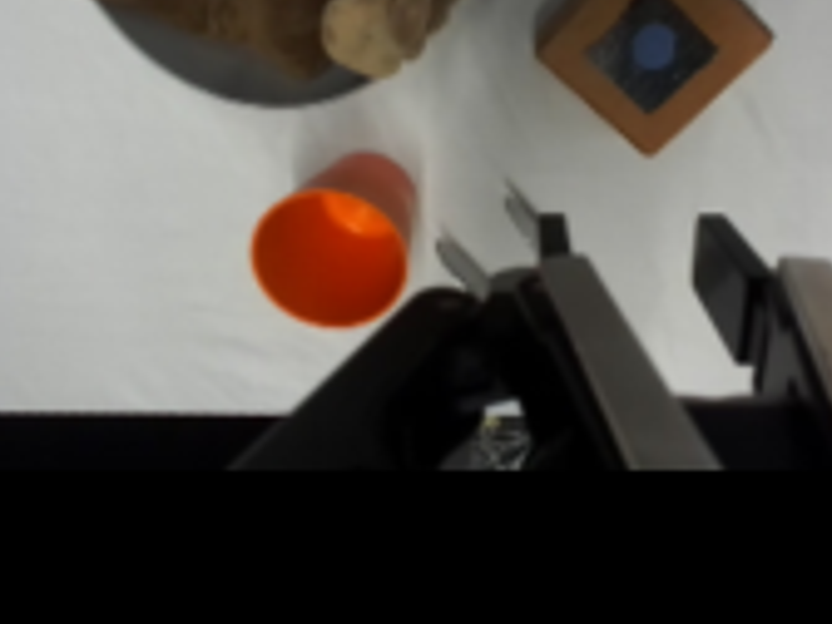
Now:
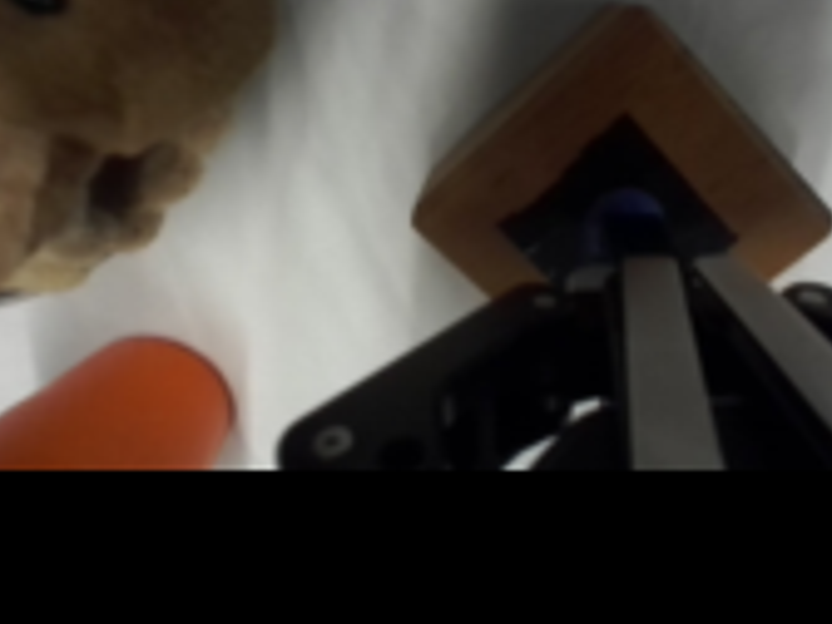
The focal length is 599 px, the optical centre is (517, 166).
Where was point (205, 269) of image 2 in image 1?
[399, 107]
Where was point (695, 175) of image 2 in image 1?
[693, 13]
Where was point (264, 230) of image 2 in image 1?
[435, 79]
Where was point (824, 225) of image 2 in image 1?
[767, 38]
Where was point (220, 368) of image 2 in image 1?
[407, 172]
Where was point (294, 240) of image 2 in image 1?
[453, 84]
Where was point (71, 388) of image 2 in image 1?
[344, 168]
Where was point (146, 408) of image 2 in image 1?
[384, 179]
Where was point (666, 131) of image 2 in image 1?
out of view
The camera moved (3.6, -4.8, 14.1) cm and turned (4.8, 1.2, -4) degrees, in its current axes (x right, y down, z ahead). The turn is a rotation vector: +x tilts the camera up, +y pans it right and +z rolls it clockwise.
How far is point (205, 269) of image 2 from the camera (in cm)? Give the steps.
In image 1: (399, 107)
Lens distortion: small
With the camera's turn undone = (399, 107) rotated by (-4.8, -1.2, 4) degrees = (389, 149)
Parallax in x = 389 − 205 = 184 px
Pixels from centre = 389 − 517 = -128 px
Depth = (focal length × move right − pixels from centre × move ahead) / parallax = (599 × 3.6 − (-128) × 14.1) / 184 = (2156.4 − (-1804.8)) / 184 = 3961.2 / 184 = 21.5 cm
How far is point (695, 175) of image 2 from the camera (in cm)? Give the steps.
In image 1: (693, 13)
Lens distortion: small
With the camera's turn undone = (693, 13) rotated by (-4.8, -1.2, 4) degrees = (685, 78)
Parallax in y = 78 − 175 = -97 px
Pixels from centre = 78 − 166 = -88 px
Depth = (focal length × move down − pixels from centre × move ahead) / parallax = (599 × (-4.8) − (-88) × 14.1) / (-97) = (-2875.2 − (-1240.8)) / (-97) = -1634.4 / (-97) = 16.8 cm
